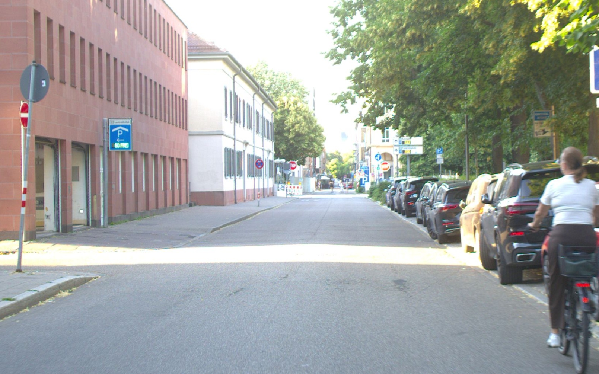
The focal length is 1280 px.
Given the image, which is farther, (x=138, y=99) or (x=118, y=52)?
(x=138, y=99)

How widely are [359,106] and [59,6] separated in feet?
71.8

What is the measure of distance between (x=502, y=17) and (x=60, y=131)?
11.7 m

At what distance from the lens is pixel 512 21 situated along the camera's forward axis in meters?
34.8

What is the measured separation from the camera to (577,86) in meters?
31.4

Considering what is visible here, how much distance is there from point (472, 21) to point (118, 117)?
11.7 metres

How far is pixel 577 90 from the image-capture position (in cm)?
3115

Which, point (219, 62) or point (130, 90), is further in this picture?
point (219, 62)

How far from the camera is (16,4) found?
1175 inches

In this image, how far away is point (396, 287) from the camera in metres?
18.3

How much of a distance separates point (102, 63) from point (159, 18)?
12682 millimetres

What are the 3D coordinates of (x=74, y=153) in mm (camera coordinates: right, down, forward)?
(-6047, -885, 34331)

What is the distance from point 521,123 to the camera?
4844cm

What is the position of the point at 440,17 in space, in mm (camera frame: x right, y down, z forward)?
(3503, -4172, 31655)

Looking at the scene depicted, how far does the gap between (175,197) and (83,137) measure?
70.6 ft

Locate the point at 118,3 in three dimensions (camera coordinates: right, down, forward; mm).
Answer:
(-5873, -5934, 41481)

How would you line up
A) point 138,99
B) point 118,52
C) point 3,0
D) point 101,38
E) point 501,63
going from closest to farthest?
1. point 3,0
2. point 501,63
3. point 101,38
4. point 118,52
5. point 138,99

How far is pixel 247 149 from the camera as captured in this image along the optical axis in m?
79.5

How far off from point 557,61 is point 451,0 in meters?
3.14

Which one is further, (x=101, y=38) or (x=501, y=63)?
(x=101, y=38)

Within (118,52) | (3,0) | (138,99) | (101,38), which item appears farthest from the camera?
(138,99)

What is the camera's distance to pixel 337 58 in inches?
1939

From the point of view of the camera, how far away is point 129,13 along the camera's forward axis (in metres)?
43.4
